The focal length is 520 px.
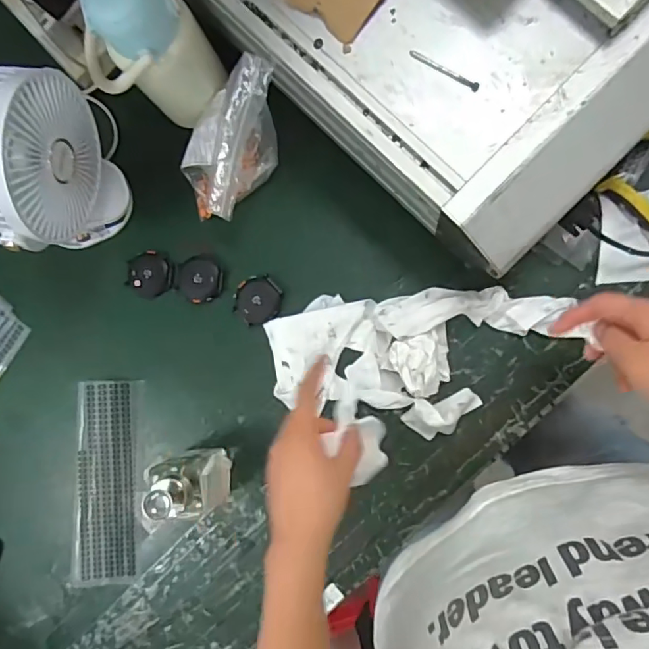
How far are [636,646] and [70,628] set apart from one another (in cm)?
59.2

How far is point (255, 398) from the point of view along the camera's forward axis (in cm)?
56.8

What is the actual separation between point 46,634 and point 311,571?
1.381ft

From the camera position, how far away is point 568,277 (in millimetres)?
521

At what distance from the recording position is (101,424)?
577 millimetres

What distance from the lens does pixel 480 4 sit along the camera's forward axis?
0.400 meters

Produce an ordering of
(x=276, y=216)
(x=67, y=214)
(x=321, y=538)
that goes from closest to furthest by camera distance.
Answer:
1. (x=321, y=538)
2. (x=67, y=214)
3. (x=276, y=216)

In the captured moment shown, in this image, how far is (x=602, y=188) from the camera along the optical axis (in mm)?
509

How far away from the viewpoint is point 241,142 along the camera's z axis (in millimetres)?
493

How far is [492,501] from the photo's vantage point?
0.468 meters

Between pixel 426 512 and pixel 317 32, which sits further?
pixel 426 512

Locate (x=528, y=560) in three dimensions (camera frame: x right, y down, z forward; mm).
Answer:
(148, 172, 381)

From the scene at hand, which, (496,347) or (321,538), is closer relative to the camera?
(321,538)

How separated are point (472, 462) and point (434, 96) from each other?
0.346 meters

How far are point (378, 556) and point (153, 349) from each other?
333 mm

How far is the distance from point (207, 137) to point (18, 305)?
30.5 centimetres

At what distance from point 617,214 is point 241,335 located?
0.398m

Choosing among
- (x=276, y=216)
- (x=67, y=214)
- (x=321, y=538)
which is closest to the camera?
(x=321, y=538)

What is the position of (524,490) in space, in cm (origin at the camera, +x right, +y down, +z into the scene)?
(17.7, 14.7, 46.4)

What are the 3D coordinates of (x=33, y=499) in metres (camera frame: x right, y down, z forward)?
(-0.347, 0.209, 0.625)

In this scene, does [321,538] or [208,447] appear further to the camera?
[208,447]

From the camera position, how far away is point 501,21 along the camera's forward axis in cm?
39.8

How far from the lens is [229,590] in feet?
1.854
